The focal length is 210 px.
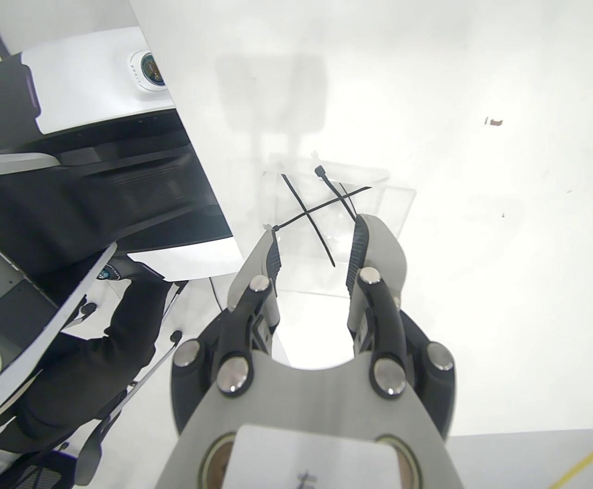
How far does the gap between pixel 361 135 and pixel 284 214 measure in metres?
0.085

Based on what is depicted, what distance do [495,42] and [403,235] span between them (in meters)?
0.133

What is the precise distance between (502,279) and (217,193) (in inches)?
10.87

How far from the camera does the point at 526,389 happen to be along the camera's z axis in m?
0.288

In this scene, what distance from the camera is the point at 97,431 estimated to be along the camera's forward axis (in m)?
0.666

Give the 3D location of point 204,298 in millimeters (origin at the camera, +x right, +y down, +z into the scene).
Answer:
(-614, 389, 1142)

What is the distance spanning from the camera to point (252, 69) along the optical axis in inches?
5.10

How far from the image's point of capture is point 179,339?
1.254 metres

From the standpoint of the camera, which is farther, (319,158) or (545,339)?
(545,339)

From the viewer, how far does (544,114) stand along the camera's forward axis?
13.7 cm

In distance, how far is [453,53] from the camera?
124mm

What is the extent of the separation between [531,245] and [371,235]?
0.605ft

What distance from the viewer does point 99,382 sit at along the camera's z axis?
1.891 feet

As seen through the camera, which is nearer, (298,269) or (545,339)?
(298,269)

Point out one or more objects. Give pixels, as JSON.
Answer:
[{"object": "clear tray", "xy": [394, 195]}]

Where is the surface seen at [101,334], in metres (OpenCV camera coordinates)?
(-1.315, 0.650, 1.274)

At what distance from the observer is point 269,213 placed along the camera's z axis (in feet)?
0.572

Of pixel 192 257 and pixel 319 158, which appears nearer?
pixel 319 158
